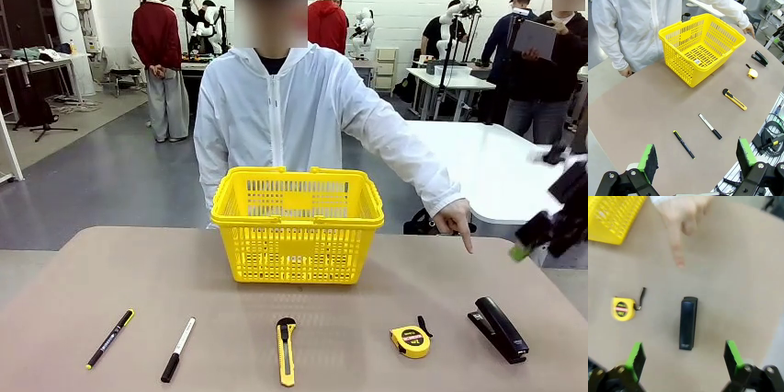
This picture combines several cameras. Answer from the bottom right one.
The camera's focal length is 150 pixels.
Question: Distance from camera: which is greater, the black stapler at [688, 323] or the tape measure at [623, 308]?
Answer: The tape measure.

Question: Give me the depth of the surface at [766, 333]. Measure in centimeters. Roughly is fine. Spell it out.
Answer: Thirty-two centimetres.

Question: The tape measure at [623, 308] is how far from the black stapler at [688, 323]? Measure in centimeters. Roughly is fine. Spell it out.
Answer: Seventeen centimetres.

Question: How distant is the surface at [664, 299] from the surface at [765, 223]? Measure in centimeters. Roughly is fine. Spell it out.
Answer: Thirty-four centimetres.

Question: I'd like the distance from the camera to the surface at [754, 275]. Measure in centimeters. Roughly is fine. Spell it out.
Answer: Thirty-three centimetres.

Question: Is the separation between the surface at [721, 295] and the camera under 20 centimetres? Return a boolean.
Answer: False

Question: How far does the surface at [664, 299] lie from the point of view of this shot? Measure in centimeters. Roughly is fine. Spell it out.
Answer: Thirty-six centimetres.

Question: Which of the surface at [597, 253] and the surface at [766, 307] is the camera farther from?
Answer: The surface at [597, 253].

